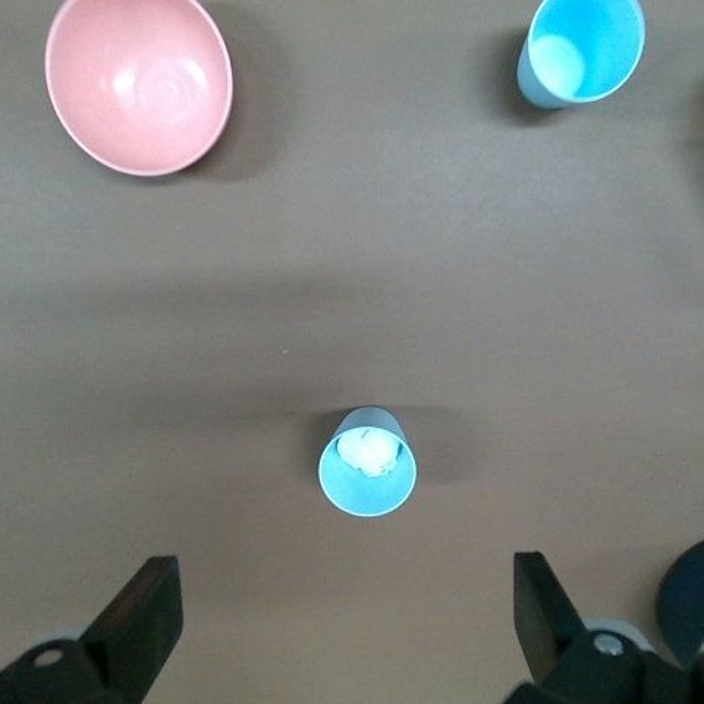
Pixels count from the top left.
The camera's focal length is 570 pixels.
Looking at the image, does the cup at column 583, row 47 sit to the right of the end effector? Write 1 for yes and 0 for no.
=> 1
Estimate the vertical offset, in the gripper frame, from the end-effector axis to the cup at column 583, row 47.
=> up 26.5 cm
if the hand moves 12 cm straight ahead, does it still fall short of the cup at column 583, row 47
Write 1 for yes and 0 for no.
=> 1
